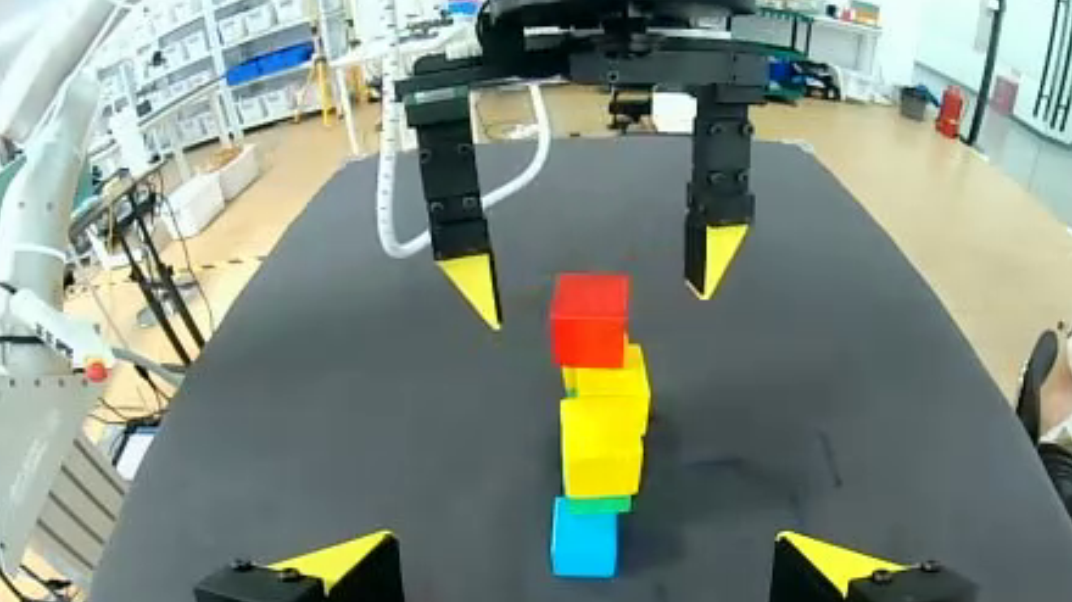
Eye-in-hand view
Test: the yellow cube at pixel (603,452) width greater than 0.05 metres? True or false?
false
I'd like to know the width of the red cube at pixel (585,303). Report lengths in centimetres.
3
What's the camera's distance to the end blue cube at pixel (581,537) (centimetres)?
23
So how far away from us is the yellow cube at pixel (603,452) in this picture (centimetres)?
19
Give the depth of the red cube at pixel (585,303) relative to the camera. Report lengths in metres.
0.21
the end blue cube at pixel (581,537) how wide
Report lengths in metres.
0.03
